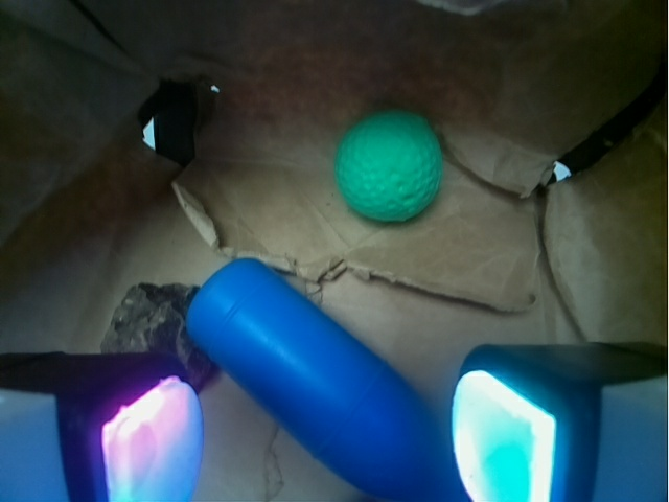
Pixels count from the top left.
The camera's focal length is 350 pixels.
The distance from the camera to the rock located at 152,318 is 10 centimeters.
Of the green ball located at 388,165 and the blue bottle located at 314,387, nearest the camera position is the blue bottle.
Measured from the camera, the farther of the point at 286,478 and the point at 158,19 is the point at 286,478.
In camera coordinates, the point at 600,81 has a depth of 9 centimeters.
